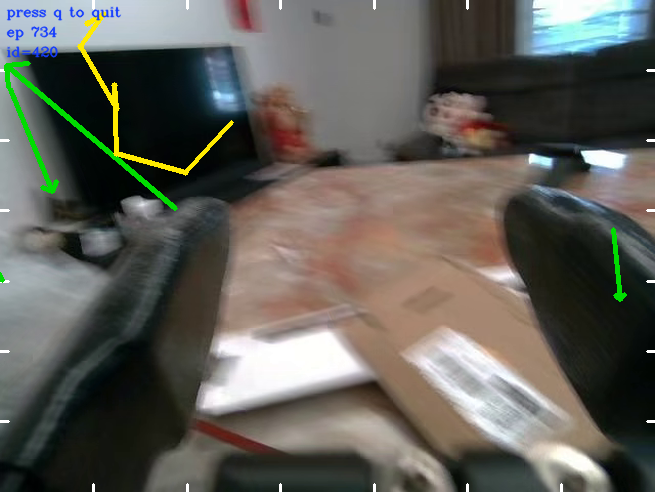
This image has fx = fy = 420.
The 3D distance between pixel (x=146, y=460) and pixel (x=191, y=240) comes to 3.6 cm.
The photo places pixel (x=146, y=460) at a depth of 6.5 cm.
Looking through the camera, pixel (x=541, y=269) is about 8.5 cm away.
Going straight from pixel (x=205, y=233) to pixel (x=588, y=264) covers 6.9 cm.
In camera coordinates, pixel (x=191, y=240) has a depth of 7.3 cm.
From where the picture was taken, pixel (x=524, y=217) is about 9.1 cm away.
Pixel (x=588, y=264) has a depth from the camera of 7.0 cm.
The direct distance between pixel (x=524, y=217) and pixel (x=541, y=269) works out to 1.2 cm.
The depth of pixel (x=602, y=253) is 6.7 cm.
